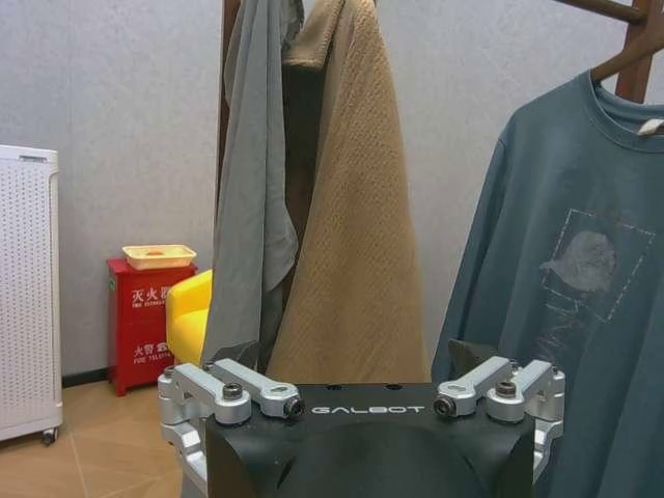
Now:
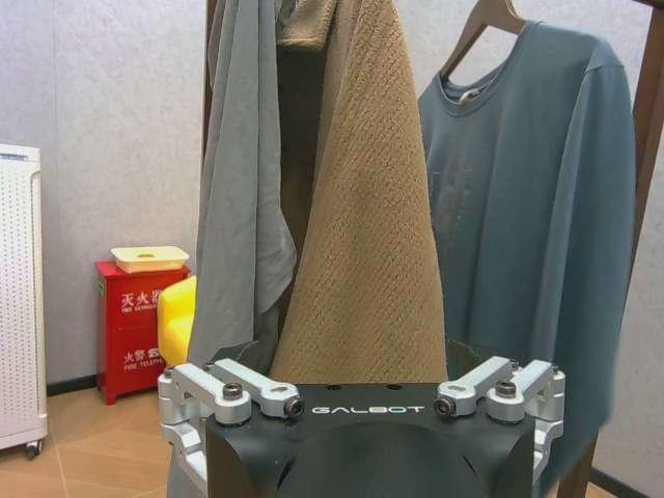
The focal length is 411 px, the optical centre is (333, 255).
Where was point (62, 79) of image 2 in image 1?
[77, 84]
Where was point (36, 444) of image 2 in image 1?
[52, 431]
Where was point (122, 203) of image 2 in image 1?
[133, 203]
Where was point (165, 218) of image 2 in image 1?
[173, 217]
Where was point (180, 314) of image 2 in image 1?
[187, 310]
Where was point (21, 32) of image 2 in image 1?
[39, 41]
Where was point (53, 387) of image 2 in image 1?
[67, 379]
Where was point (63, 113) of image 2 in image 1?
[78, 117]
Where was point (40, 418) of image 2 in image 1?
[56, 407]
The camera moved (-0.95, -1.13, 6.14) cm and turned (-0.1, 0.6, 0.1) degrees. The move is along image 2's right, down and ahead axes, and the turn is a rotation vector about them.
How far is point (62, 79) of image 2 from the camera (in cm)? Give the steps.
Match in image 1: (77, 84)
Lens distortion: small
With the camera's turn undone = (77, 84) rotated by (0.1, -0.6, -0.1) degrees = (70, 82)
Disparity in x = 70 − 62 = 8 px, too small to triangulate
Depth by eye ≈ 153.8 cm
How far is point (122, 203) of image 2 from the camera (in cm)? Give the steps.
Match in image 1: (133, 203)
Lens distortion: small
With the camera's turn undone = (133, 203) rotated by (0.1, -0.6, -0.1) degrees = (128, 202)
Disparity in x = 128 − 122 = 6 px, too small to triangulate
Depth by eye ≈ 175.0 cm
